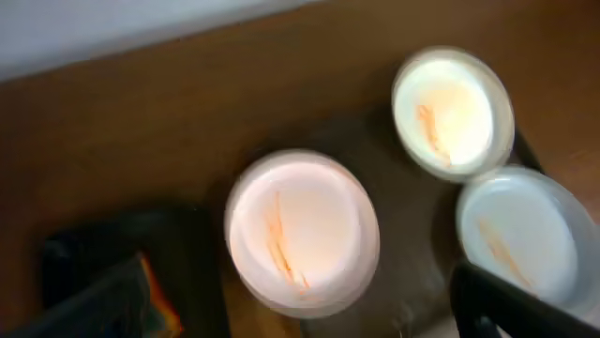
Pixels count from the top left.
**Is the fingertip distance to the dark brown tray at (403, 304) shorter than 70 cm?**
Yes

